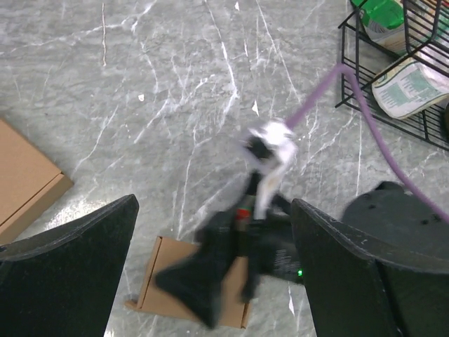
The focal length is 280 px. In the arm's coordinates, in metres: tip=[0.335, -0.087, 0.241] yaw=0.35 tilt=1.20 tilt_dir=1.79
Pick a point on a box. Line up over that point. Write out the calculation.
Box: pixel (169, 250)
Spot straight below the gripper: (163, 231)
Gap right in the image ~ 0.006 m
Gap up in the image ~ -0.024 m
Image right, in the arm's axes = (cos(yaw), sin(yaw)) = (cos(0.35), sin(0.35)) = (0.939, 0.343)
Image up, in the arm's axes = (-sin(yaw), cos(yaw)) = (-0.343, 0.939)
Move = gap right * image right + gap up * image up = 0.006 * (0.939, 0.343) + (-0.024) * (-0.343, 0.939) = (0.014, -0.020) m
Goal = tip + move = (0.335, -0.087) + (0.014, -0.020) = (0.349, -0.107) m
Length of the move = sqrt(0.014**2 + (-0.020)**2) = 0.024 m
Lined up before the move (within 0.02 m)? 0.024 >= 0.02, so no
